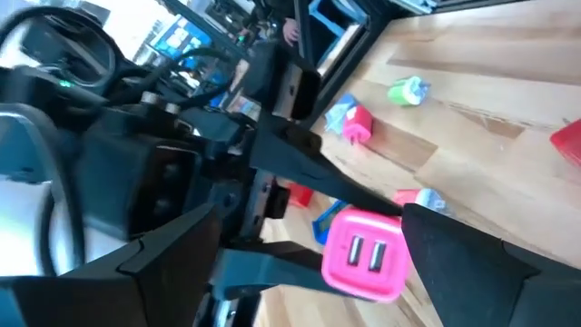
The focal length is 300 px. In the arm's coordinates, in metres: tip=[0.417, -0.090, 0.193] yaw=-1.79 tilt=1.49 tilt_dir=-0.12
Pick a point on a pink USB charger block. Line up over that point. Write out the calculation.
Pink USB charger block: at (366, 254)
Where the gripper would land: (378, 258)
Offset right in the picture ≈ -0.004 m
Offset up in the picture ≈ 0.003 m
Picture right, in the arm's axes = (cos(yaw), sin(yaw)) = (cos(-1.79), sin(-1.79)) = (-0.217, -0.976)
Picture up, in the arm's axes = (-sin(yaw), cos(yaw)) = (0.976, -0.217)
Move = offset right · picture right + offset up · picture up = -0.004 · (-0.217, -0.976) + 0.003 · (0.976, -0.217) = (0.004, 0.003) m
Target = tip + move = (0.417, -0.090) + (0.004, 0.003) = (0.421, -0.087) m
Length of the move = √(0.004² + 0.003²) = 0.005 m
Already lined up (within 0.02 m)? 0.005 < 0.02, so yes
